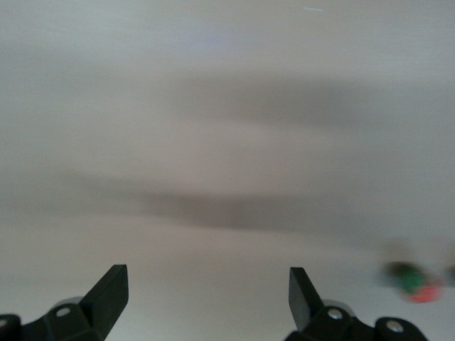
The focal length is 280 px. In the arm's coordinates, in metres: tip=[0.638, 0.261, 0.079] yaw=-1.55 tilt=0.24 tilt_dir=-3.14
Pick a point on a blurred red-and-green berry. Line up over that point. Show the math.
Blurred red-and-green berry: at (416, 284)
Where the gripper would land: (216, 207)
Error right in the picture ≈ 0.190 m
Error up in the picture ≈ -0.082 m
Picture right, in the arm's axes = (cos(yaw), sin(yaw)) = (cos(-1.55), sin(-1.55)) = (0.021, -1.000)
Picture up, in the arm's axes = (-sin(yaw), cos(yaw)) = (1.000, 0.021)
Move = error right · picture right + error up · picture up = 0.190 · (0.021, -1.000) + (-0.082) · (1.000, 0.021) = (-0.078, -0.192) m
Goal = tip + move = (0.638, 0.261) + (-0.078, -0.192) = (0.560, 0.069) m
Distance to move = √((-0.078)² + (-0.192)²) = 0.207 m
Lined up to begin with (within 0.02 m)? 0.207 ≥ 0.02, so no
